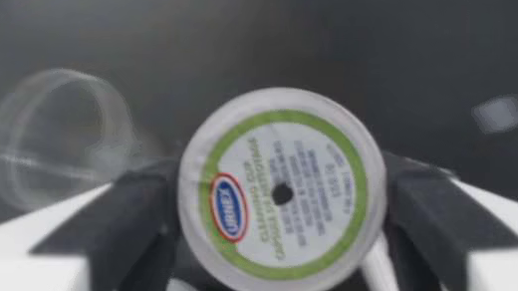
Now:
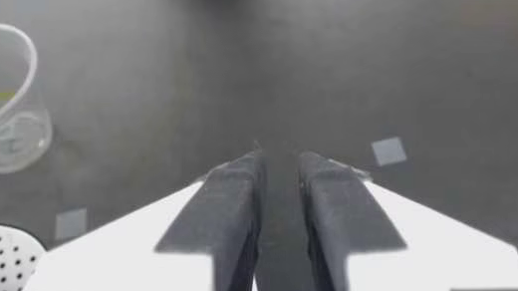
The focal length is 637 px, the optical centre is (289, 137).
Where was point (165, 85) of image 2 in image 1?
[248, 77]
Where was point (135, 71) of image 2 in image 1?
[214, 66]
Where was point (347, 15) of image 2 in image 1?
out of view
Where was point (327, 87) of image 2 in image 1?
[419, 46]
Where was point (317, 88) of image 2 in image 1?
[409, 49]
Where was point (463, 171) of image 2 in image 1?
out of view
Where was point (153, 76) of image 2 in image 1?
[234, 68]
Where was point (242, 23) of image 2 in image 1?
out of view
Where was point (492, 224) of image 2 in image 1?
out of view
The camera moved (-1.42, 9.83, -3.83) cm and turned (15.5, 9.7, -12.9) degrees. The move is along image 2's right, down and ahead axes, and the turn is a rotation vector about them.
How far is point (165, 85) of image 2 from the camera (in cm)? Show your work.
Same point in image 1: (248, 77)
Lens distortion: small
With the camera's turn undone = (248, 77) rotated by (-15.5, -9.7, 12.9) degrees = (132, 230)
Shift in y = 230 - 85 = 145 px
Pixels from centre = 230 - 137 = 93 px
Depth = (focal length × move down - pixels from centre × move ahead) / shift = (637 × 9.83 - 93 × (-3.83)) / 145 = (6261.71 - (-356.19)) / 145 = 6617.9 / 145 = 45.6 cm
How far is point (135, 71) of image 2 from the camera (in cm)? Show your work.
Same point in image 1: (214, 66)
Lens distortion: small
With the camera's turn undone = (214, 66) rotated by (-15.5, -9.7, 12.9) degrees = (100, 211)
Shift in y = 211 - 71 = 140 px
Pixels from centre = 211 - 137 = 74 px
Depth = (focal length × move down - pixels from centre × move ahead) / shift = (637 × 9.83 - 74 × (-3.83)) / 140 = (6261.71 - (-283.42)) / 140 = 6545.13 / 140 = 46.8 cm
